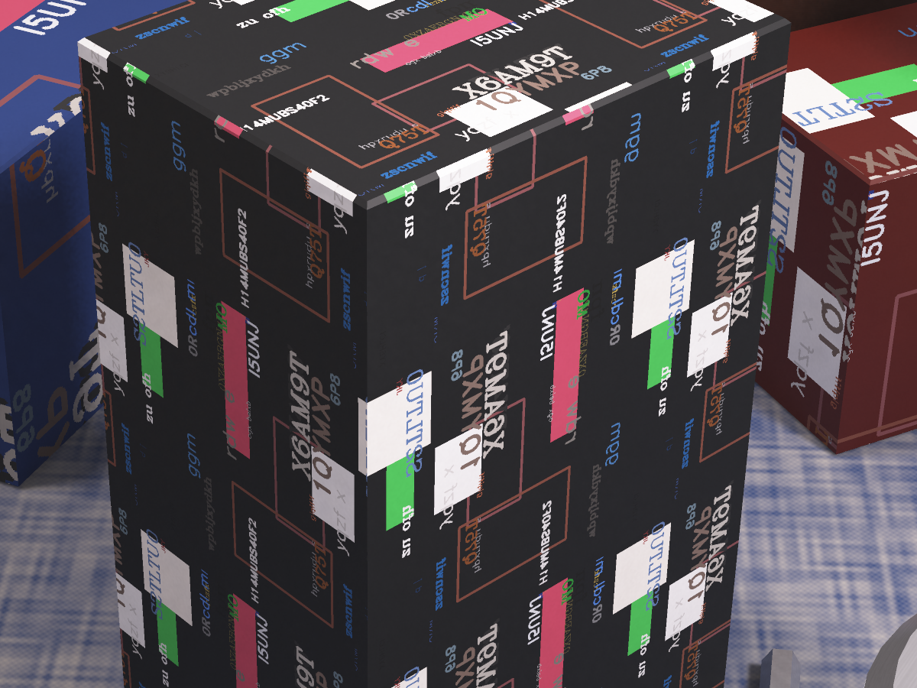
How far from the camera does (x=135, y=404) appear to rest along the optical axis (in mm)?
423

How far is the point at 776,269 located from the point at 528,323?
20.0cm

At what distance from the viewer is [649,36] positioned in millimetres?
397

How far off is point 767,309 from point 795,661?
0.353ft

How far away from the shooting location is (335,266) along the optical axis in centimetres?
36.3

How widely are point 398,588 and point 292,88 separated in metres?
0.080

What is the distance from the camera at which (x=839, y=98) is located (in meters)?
0.568

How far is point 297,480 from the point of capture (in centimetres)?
39.3

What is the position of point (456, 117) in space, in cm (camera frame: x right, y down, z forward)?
(0.0, -3.4, 37.4)

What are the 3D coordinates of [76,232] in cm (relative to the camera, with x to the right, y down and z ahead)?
(-8.5, -2.5, 55.4)

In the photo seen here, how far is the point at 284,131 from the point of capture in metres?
0.369

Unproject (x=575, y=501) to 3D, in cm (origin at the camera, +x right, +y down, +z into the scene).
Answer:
(2.0, 2.6, 41.9)

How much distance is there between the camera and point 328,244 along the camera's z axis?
0.362 m

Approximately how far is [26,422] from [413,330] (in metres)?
0.206

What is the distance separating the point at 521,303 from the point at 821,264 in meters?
0.190

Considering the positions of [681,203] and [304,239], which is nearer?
[304,239]

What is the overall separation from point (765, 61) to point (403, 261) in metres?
0.078

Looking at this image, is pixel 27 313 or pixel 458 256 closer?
pixel 458 256

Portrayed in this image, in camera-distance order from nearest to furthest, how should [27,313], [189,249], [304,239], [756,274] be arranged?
[304,239], [189,249], [756,274], [27,313]

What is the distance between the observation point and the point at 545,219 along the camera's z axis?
1.250 feet

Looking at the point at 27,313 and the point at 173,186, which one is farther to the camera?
the point at 27,313

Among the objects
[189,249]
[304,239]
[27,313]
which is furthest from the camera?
[27,313]

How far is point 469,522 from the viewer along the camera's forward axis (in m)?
0.401
